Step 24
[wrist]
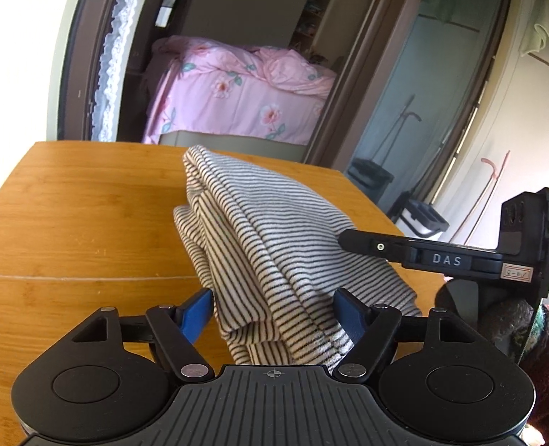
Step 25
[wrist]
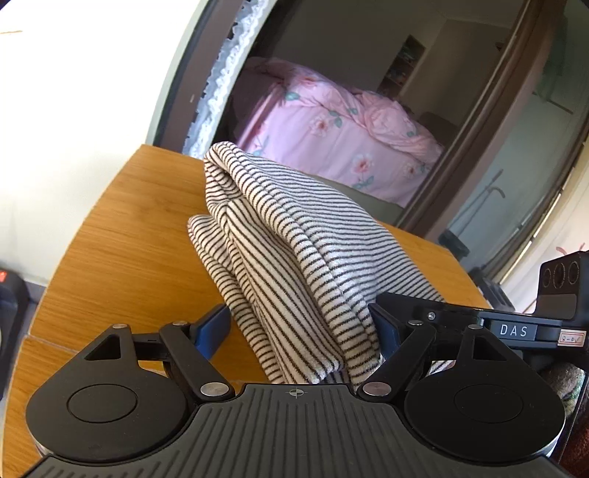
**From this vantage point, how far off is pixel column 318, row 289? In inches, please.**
approx. 4.8 inches

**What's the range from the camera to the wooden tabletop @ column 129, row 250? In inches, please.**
approx. 6.6 inches

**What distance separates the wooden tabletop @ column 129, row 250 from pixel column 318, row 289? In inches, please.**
approx. 5.3 inches

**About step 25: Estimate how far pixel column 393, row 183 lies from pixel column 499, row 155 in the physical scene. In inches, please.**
approx. 29.0 inches

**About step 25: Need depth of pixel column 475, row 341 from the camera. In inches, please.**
approx. 3.0 inches

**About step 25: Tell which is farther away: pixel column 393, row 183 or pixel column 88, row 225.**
pixel column 393, row 183

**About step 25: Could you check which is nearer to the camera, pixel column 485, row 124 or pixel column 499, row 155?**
pixel column 485, row 124

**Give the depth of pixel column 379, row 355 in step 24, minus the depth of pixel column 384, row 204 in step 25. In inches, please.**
-58.4 inches

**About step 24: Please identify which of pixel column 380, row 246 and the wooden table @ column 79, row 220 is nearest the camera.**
pixel column 380, row 246

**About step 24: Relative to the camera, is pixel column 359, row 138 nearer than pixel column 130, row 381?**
no

